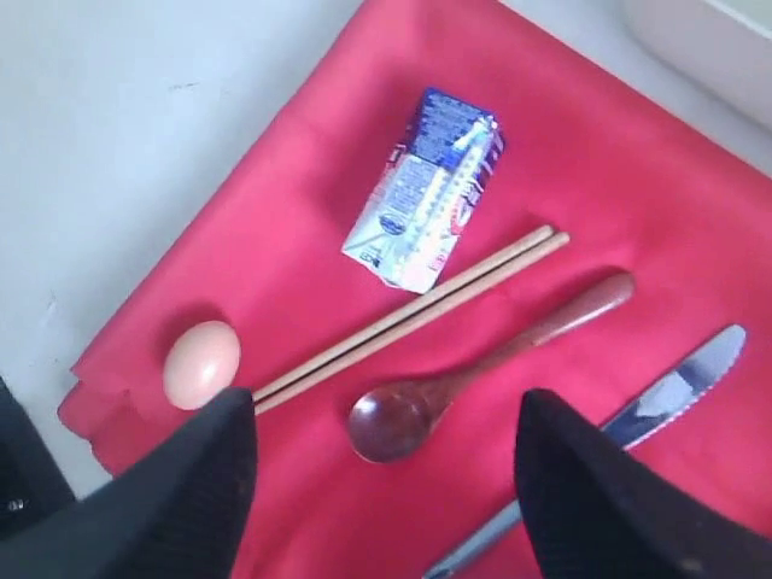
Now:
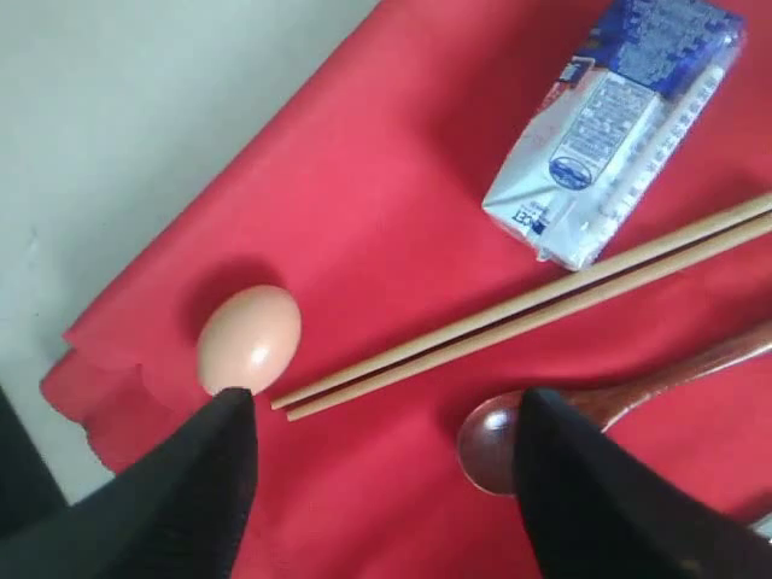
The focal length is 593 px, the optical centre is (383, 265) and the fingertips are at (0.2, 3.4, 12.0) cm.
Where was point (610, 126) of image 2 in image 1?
[413, 191]
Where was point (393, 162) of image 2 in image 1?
[296, 221]
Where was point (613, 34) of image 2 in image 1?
[414, 129]
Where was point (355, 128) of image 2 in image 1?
[269, 199]
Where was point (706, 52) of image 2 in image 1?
[468, 138]
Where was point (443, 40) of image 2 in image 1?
[323, 136]
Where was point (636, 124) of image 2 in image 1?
[428, 189]
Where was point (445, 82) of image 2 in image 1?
[328, 164]
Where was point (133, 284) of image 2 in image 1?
[120, 326]
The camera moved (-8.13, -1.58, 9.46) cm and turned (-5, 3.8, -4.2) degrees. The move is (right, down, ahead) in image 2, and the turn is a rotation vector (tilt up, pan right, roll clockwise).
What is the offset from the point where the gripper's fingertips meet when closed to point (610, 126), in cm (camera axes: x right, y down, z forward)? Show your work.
Match in image 1: (413, 191)
Lens distortion: small
With the camera's turn undone = (413, 191) rotated by (5, -3.8, 4.2) degrees = (381, 139)
Parallax in x = 381 - 610 = -229 px
Pixels from centre = 381 - 383 = -2 px
Depth = (focal length * move right - pixels from centre * move ahead) / parallax = (593 * (-8.13) - (-2) * 9.46) / (-229) = (-4821.09 - (-18.92)) / (-229) = -4802.17 / (-229) = 21.0 cm
Right of the camera = (x - centre x) * depth / focal length = (610 - 383) * 21.0 / 593 = 8.0 cm
Down from the camera = (y - centre y) * depth / focal length = (126 - 265) * 21.0 / 593 = -4.9 cm
From the fingertips = (right, down, depth) - fingertips = (8.0, -4.9, 21.0) - (0.2, 3.4, 12.0) = (7.8, -8.3, 9.0) cm
Between the fingers? no
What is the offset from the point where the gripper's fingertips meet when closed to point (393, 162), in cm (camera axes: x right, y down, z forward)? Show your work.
Match in image 1: (296, 221)
Lens distortion: small
With the camera's turn undone = (296, 221) rotated by (5, -3.8, 4.2) degrees = (260, 160)
Parallax in x = 260 - 393 = -133 px
Pixels from centre = 260 - 383 = -123 px
Depth = (focal length * move right - pixels from centre * move ahead) / parallax = (593 * (-8.13) - (-123) * 9.46) / (-133) = (-4821.09 - (-1163.58)) / (-133) = -3657.51 / (-133) = 27.5 cm
Right of the camera = (x - centre x) * depth / focal length = (393 - 383) * 27.5 / 593 = 0.5 cm
Down from the camera = (y - centre y) * depth / focal length = (162 - 265) * 27.5 / 593 = -4.8 cm
From the fingertips = (right, down, depth) - fingertips = (0.5, -4.8, 27.5) - (0.2, 3.4, 12.0) = (0.3, -8.2, 15.5) cm
Between the fingers? no
